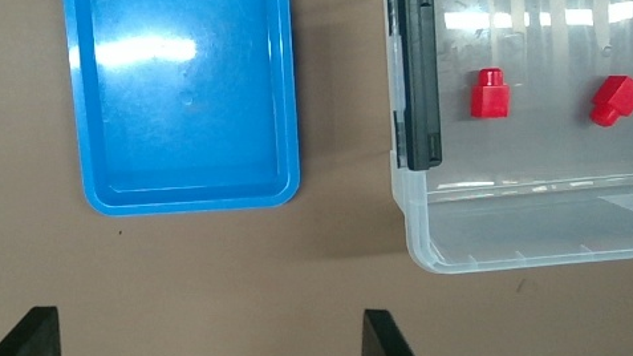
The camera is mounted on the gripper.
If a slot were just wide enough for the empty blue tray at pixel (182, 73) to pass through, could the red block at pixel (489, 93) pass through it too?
yes
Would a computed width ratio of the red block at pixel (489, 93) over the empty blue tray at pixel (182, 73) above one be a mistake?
yes
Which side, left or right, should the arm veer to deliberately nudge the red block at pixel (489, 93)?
right
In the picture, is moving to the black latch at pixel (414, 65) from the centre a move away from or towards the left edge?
away from
